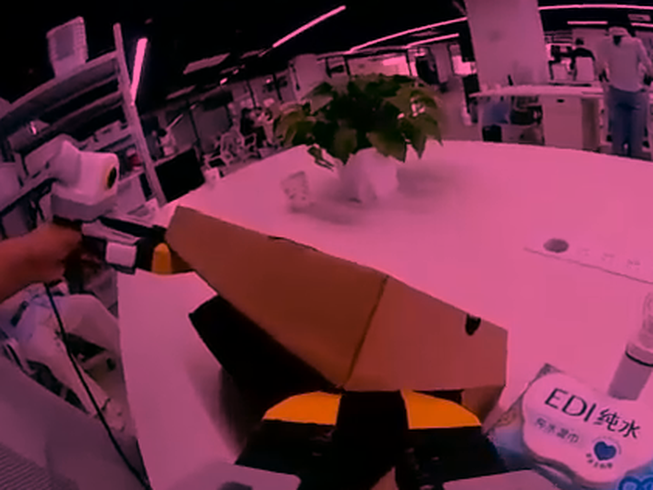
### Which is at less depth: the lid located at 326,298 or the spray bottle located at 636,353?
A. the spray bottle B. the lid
B

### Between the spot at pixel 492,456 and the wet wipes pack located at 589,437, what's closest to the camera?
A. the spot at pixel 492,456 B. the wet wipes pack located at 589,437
A

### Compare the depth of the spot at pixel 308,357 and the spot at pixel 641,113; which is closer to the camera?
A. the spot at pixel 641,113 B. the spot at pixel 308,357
B

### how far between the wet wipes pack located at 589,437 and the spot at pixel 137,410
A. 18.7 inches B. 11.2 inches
A

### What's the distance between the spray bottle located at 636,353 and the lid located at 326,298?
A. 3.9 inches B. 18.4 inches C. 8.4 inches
C

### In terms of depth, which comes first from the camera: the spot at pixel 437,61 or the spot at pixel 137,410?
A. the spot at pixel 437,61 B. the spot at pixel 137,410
B

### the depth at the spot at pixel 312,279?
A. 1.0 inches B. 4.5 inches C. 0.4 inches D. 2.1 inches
B

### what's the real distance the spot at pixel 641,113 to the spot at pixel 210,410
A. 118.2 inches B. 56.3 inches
A

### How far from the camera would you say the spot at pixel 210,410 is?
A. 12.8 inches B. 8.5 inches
A

